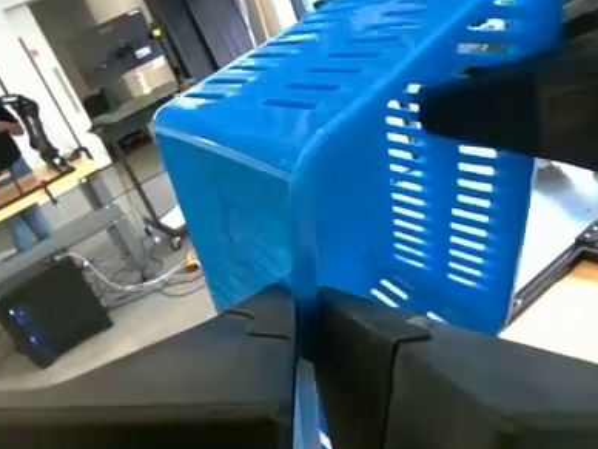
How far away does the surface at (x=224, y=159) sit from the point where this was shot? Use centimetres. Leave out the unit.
10.7
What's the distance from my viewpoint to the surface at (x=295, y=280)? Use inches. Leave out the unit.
3.8
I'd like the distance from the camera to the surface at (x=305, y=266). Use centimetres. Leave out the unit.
9.5
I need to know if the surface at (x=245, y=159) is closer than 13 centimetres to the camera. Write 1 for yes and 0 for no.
1
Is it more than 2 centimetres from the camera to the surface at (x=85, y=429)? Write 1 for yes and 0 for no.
1
